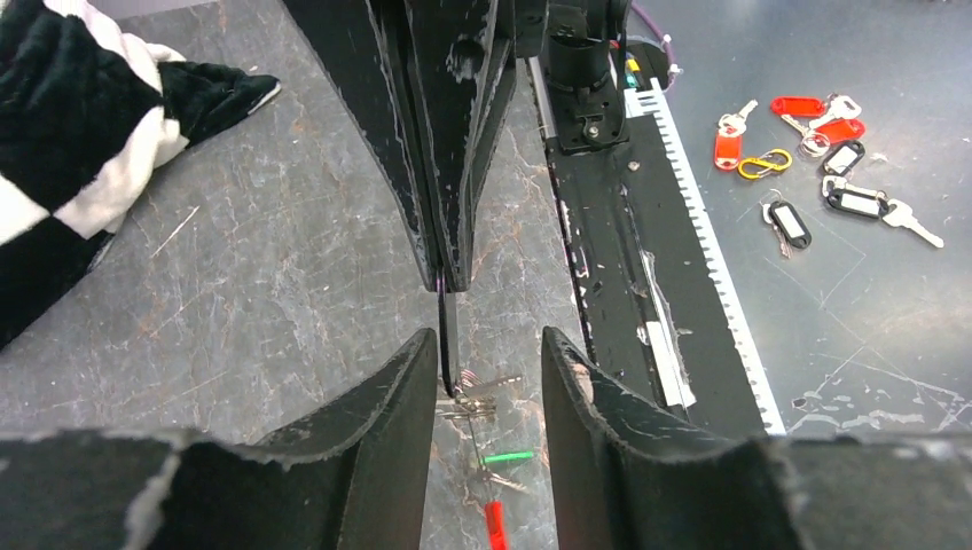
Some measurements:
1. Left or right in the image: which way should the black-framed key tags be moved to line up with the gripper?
left
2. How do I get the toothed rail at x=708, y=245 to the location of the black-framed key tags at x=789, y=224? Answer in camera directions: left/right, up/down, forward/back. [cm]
right 6.7; up 1.9; back 0.7
